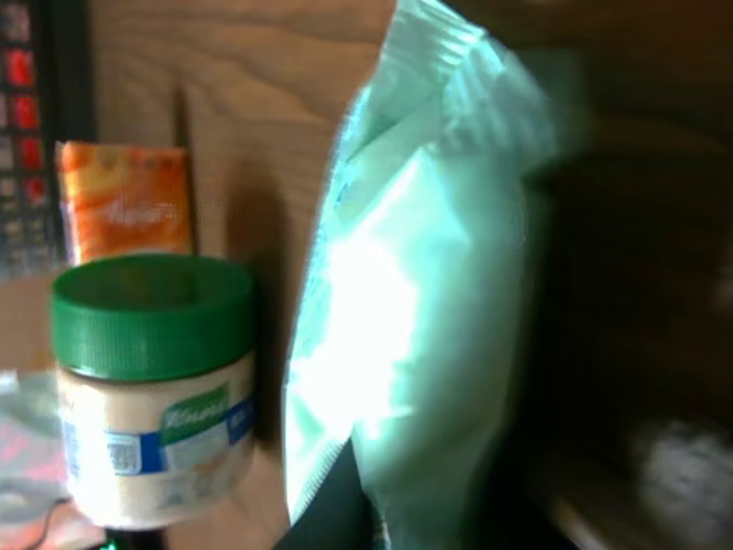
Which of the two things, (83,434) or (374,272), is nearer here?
(374,272)

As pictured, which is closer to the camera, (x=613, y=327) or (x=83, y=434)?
(x=613, y=327)

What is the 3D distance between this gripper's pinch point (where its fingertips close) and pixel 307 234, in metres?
0.082

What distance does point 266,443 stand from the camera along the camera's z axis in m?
0.207

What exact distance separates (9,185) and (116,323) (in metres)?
0.407

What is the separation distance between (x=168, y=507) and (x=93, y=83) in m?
0.431

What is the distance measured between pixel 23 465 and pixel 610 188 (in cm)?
116.6

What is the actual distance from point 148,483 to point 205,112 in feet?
0.492

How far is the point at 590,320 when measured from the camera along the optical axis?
77 mm

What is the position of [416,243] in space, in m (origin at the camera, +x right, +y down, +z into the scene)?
(0.007, -0.004, 0.071)

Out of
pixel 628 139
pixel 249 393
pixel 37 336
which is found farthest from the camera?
pixel 37 336

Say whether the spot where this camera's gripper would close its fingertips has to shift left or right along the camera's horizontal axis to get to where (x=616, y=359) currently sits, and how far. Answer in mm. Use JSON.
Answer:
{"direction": "right", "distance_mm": 31}

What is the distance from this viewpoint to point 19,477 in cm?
96.2

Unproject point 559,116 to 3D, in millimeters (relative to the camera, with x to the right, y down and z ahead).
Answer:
(31, -26, 78)

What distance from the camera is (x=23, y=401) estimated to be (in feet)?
3.060

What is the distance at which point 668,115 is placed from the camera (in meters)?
0.064

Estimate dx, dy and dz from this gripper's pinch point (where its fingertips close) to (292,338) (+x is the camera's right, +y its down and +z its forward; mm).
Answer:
(-33, -13, 80)

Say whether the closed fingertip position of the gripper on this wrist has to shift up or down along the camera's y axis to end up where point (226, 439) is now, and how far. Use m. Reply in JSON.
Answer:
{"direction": "down", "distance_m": 0.024}

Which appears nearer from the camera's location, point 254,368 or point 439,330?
point 439,330

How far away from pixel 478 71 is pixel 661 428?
6.2cm

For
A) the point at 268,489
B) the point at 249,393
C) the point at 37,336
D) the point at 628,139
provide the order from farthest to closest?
the point at 37,336 > the point at 268,489 > the point at 249,393 > the point at 628,139

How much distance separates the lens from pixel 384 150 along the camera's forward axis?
0.289 feet

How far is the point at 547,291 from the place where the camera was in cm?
8.4

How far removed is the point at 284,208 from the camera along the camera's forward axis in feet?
0.551

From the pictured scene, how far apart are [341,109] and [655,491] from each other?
11.0cm

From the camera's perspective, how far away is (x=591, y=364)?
78 millimetres

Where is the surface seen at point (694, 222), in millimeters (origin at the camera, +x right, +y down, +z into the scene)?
(44, -7, 62)
